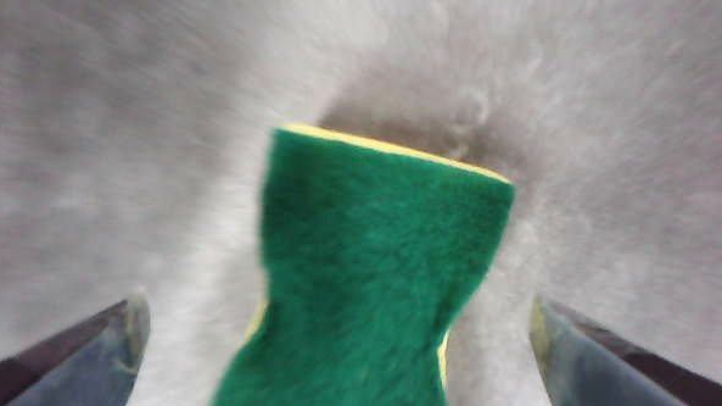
Operator: How far do the fingertips need to slide left or right to match up with the sponge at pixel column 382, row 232? I need it in centimeters. Number only. Use signs: + is right.
Robot: 1.1
Operator: The sponge - up or down from the tool axis in the wrist image?
Robot: up
Operator: Range to the sponge? I need it in centimeters. Number only.
Robot: 14.2
